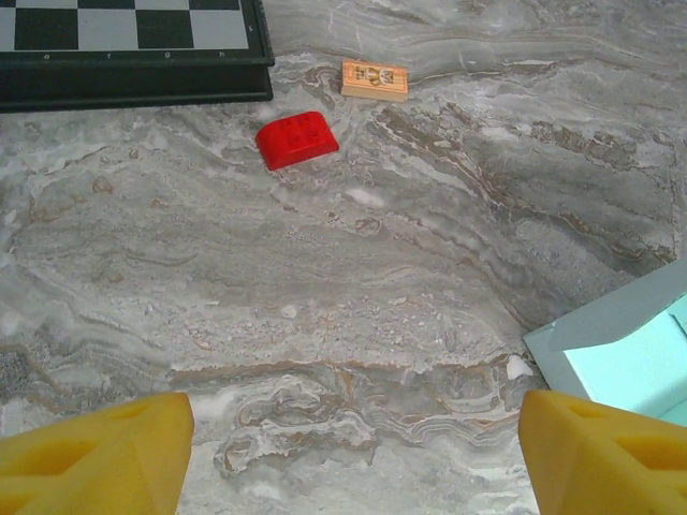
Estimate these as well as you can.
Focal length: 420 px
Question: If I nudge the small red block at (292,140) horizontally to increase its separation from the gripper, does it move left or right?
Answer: left

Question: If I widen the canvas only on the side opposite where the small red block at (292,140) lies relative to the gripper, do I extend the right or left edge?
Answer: right

